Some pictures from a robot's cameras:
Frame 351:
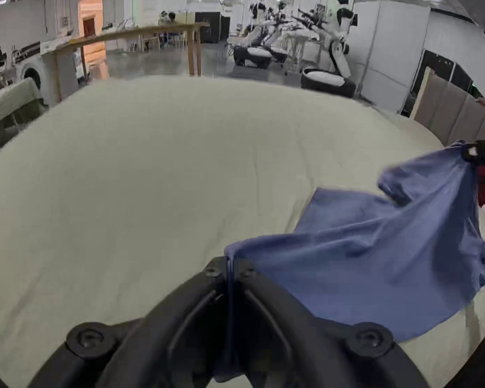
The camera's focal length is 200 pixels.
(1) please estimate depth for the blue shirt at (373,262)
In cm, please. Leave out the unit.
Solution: 20.2
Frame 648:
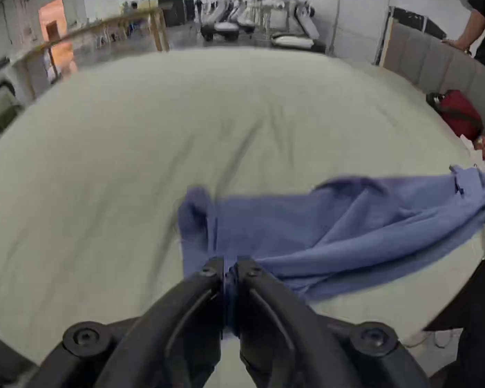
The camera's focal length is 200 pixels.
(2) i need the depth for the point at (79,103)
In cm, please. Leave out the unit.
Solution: 41.2
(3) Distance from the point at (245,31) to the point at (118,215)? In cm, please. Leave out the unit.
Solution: 495.9
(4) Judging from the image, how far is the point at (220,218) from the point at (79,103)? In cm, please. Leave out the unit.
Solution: 58.9
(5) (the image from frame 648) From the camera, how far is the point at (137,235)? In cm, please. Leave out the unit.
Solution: 19.1
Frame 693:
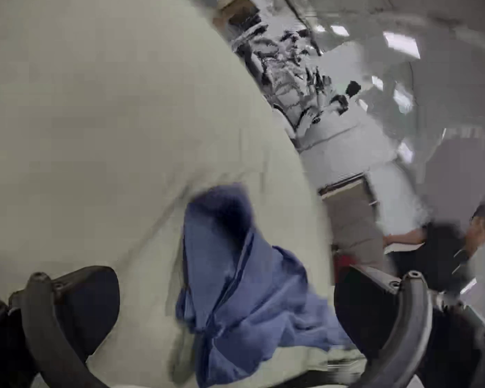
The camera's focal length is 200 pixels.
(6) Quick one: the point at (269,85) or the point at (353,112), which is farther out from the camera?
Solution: point at (269,85)
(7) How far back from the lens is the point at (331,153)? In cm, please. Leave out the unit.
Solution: 324.4
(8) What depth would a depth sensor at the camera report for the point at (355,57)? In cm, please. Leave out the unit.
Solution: 426.4
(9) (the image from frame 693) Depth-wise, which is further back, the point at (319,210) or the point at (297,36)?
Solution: point at (297,36)
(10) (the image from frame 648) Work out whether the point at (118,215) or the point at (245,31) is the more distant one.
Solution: point at (245,31)
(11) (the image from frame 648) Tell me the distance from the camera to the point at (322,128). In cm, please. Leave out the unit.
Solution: 33.9
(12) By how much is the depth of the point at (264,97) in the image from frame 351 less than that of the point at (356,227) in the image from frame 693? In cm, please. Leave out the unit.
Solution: 50.3
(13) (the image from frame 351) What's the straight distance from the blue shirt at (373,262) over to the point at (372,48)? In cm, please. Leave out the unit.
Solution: 361.0
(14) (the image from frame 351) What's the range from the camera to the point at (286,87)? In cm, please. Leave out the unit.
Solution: 86.4
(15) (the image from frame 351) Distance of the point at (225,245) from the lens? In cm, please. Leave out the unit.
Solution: 26.4
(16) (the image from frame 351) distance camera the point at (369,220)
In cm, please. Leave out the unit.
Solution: 29.4
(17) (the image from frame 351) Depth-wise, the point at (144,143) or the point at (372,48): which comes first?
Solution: point at (144,143)
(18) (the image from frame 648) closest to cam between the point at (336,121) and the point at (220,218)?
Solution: point at (220,218)
